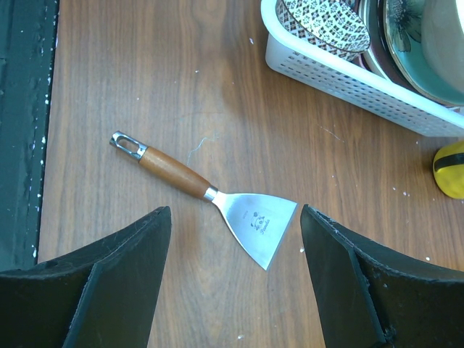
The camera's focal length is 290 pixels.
Looking at the gripper, you'd find the yellow mug @ (448,161) off to the right in this shot.
From the camera's view, the hand is located, with respect to the wooden-handled spatula @ (258,219), on the left.
the on-screen vertical direction for getting the wooden-handled spatula @ (258,219) to the yellow mug @ (448,161) is up
